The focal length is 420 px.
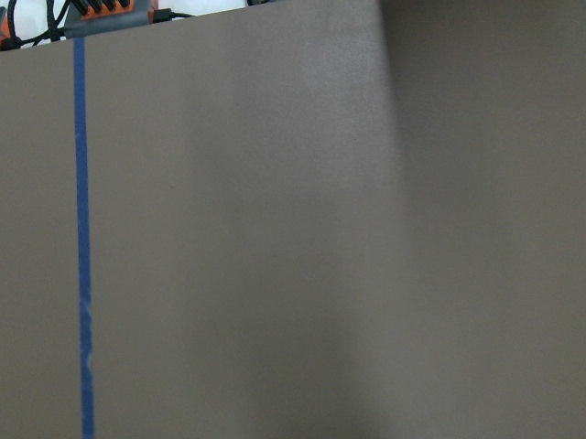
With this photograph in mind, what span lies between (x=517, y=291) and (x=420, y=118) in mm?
138

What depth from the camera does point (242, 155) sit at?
325 mm

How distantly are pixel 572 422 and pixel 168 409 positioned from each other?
0.915 feet

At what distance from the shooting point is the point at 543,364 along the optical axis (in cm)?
28.2

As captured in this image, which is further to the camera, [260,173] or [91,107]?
[91,107]

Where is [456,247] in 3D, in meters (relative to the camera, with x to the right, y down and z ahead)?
(0.114, 0.021, 0.297)

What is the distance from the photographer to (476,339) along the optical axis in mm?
289

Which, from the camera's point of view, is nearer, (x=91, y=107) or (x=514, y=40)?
(x=514, y=40)

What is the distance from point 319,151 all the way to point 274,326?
133mm

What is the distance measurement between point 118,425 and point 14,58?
31.5 centimetres

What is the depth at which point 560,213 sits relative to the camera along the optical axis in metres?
0.290

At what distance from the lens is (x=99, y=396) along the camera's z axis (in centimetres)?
32.1

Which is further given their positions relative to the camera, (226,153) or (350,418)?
(226,153)

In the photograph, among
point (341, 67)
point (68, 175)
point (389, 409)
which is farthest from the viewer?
point (68, 175)

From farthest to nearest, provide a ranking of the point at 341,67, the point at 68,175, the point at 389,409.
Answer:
the point at 68,175 → the point at 341,67 → the point at 389,409

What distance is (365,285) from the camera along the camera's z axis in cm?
30.3

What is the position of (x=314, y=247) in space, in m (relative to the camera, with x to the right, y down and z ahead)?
(0.015, 0.021, 0.310)

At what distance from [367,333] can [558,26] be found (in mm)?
259

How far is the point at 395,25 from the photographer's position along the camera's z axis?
0.319m

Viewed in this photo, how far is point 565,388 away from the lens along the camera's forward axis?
0.279m

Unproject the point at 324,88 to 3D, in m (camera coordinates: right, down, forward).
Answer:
(0.023, -0.099, 0.321)

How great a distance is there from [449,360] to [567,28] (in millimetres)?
250

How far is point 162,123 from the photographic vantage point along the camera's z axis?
33.7cm
